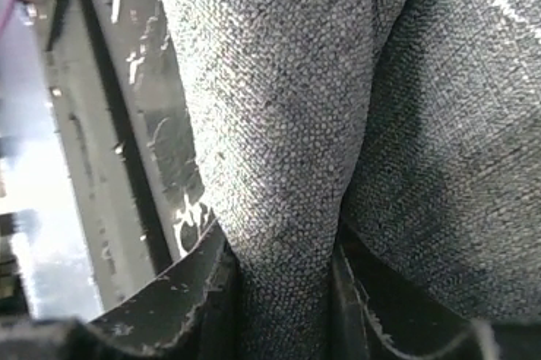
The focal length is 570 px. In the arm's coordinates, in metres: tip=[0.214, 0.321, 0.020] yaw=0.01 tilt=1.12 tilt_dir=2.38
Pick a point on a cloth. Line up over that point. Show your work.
Cloth: pixel (437, 53)
Where the gripper would land: (322, 210)
Gap right in the image ≈ 0.041 m
Gap up in the image ≈ 0.043 m
Image right, in the arm's axes = (cos(yaw), sin(yaw)) = (cos(0.01), sin(0.01)) = (1.000, 0.010)
Image up, in the arm's axes = (-sin(yaw), cos(yaw)) = (-0.010, 1.000)
Move = gap right · image right + gap up · image up = 0.041 · (1.000, 0.010) + 0.043 · (-0.010, 1.000) = (0.041, 0.043) m
New position = tip + move = (0.214, 0.321) + (0.041, 0.043) = (0.255, 0.364) m
Distance to move = √(0.041² + 0.043²) = 0.059 m
Already lined up (within 0.02 m)? 0.059 ≥ 0.02, so no
